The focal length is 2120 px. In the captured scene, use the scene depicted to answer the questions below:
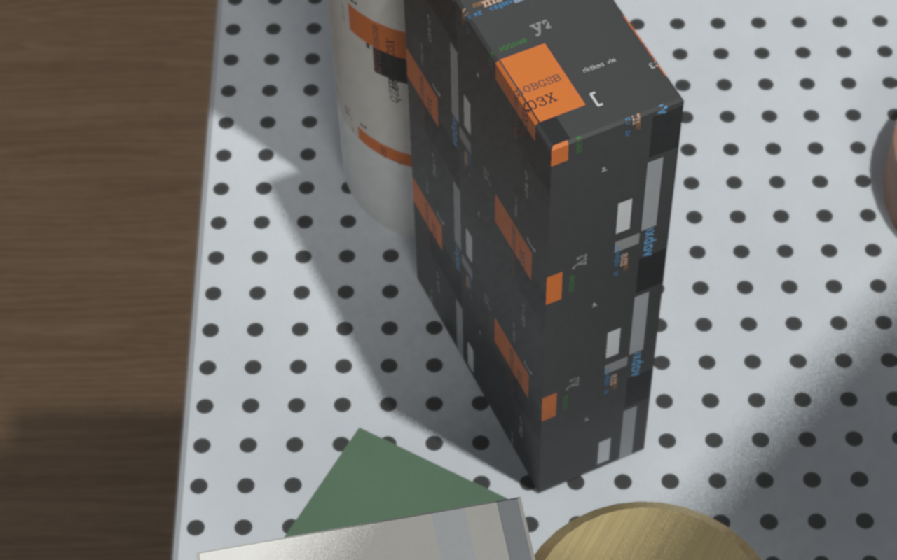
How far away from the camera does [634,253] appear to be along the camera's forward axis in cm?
58.5

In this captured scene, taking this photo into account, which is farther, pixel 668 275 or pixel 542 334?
pixel 668 275

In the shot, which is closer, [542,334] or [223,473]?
[542,334]

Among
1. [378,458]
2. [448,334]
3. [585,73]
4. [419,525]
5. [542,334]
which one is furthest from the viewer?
[448,334]

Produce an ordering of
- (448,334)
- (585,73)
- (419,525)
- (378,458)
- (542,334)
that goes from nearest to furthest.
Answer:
1. (419,525)
2. (585,73)
3. (542,334)
4. (378,458)
5. (448,334)

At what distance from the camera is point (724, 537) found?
0.523 m

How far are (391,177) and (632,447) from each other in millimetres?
121

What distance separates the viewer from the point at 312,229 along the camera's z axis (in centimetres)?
73.3

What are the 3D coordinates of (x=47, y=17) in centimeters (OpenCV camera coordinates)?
(-36.4, -23.8, 192.2)

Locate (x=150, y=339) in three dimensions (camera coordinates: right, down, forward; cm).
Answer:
(-24.1, 4.8, 171.7)

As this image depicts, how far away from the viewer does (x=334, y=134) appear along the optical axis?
0.758 metres

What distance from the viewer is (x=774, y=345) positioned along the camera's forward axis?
702 millimetres

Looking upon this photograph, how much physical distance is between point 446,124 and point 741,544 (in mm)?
159

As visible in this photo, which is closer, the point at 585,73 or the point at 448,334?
the point at 585,73

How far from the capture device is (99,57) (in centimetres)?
189.4

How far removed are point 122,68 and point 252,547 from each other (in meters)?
1.495

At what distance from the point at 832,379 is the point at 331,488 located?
175 mm

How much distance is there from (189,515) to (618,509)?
18.7 centimetres

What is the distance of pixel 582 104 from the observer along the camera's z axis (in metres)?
0.537

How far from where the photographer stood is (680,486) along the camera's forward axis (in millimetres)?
672

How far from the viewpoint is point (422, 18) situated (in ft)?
1.956

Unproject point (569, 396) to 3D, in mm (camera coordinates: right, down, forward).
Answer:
(36, 35, 631)
